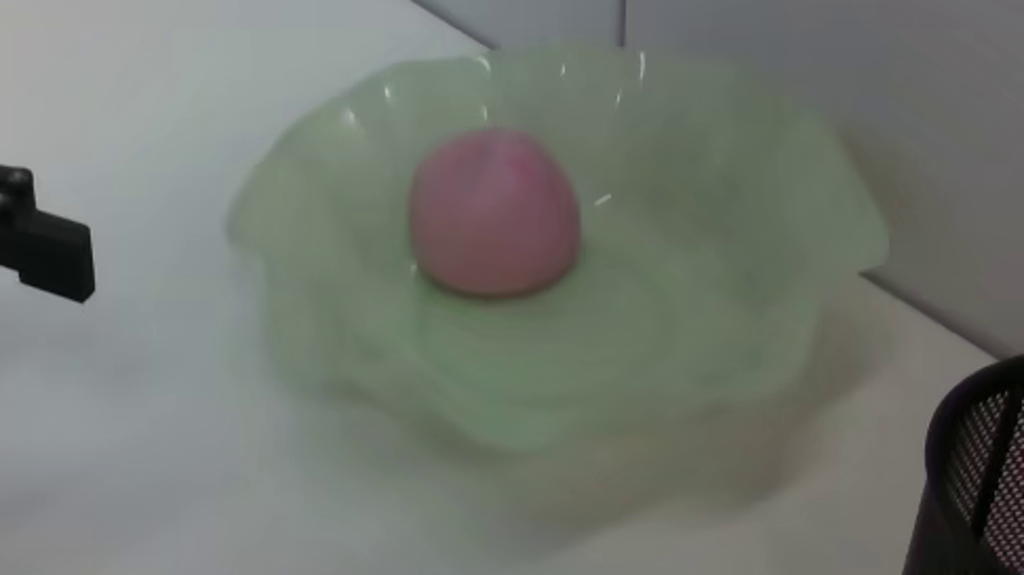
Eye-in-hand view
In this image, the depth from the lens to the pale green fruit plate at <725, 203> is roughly 47.2 centimeters.
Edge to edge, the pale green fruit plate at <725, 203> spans 19.8 centimeters.
